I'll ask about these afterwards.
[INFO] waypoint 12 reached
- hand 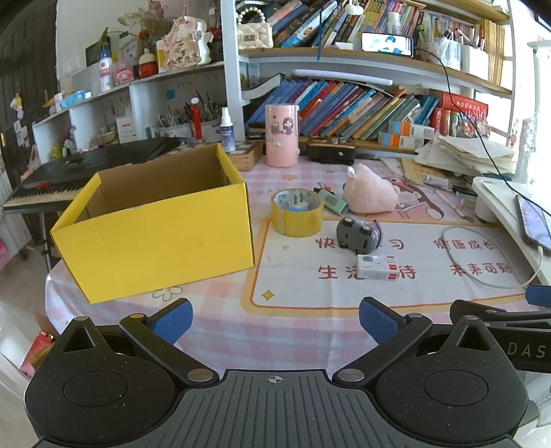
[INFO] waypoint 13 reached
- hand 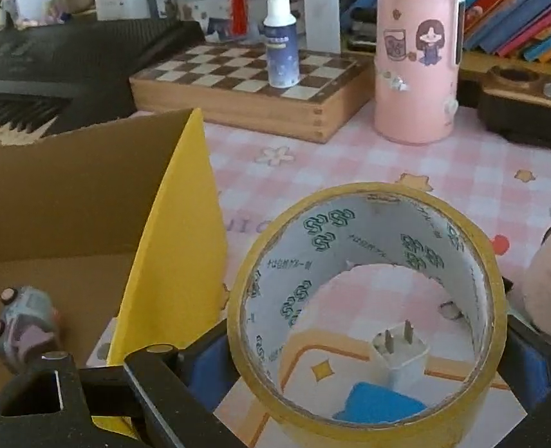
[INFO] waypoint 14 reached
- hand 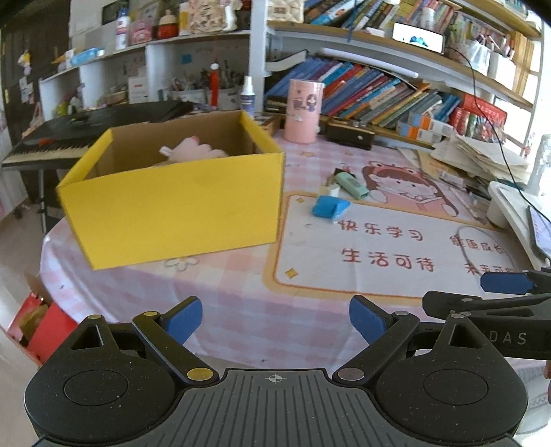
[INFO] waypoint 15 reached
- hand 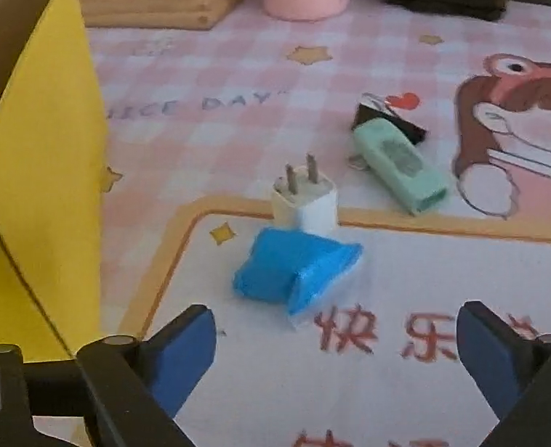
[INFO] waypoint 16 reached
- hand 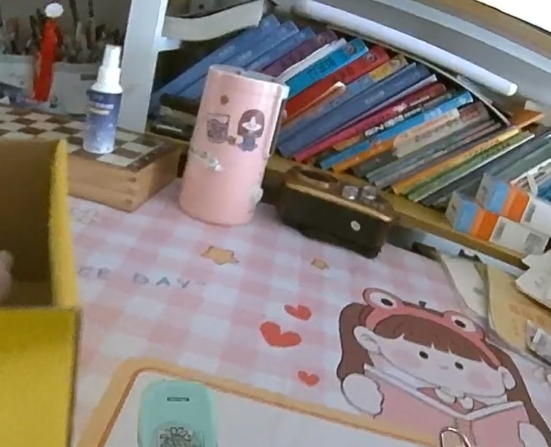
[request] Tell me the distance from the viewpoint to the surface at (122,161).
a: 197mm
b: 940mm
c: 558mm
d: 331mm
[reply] c
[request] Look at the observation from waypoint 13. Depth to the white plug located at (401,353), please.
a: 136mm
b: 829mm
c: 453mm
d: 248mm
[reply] d
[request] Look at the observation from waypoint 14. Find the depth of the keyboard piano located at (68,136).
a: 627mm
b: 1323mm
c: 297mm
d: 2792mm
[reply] a
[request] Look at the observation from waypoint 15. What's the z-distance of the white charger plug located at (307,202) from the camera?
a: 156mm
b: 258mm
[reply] b
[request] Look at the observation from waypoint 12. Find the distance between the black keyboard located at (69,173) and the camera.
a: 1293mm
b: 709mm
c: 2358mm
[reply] b
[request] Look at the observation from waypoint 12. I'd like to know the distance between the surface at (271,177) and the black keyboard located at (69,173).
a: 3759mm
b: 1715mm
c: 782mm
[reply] c
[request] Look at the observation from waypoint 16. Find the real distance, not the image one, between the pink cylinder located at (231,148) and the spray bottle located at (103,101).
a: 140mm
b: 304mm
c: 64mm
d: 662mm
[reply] a
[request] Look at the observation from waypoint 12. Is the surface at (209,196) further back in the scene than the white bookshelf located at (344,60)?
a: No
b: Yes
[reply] a
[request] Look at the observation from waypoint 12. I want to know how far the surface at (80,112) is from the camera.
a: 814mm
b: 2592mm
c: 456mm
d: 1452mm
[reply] a
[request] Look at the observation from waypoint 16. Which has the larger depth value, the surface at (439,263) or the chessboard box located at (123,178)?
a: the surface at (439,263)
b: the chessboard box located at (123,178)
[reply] a
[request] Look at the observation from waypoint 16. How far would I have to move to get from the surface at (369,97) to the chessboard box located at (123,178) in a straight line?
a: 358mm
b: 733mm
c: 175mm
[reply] a
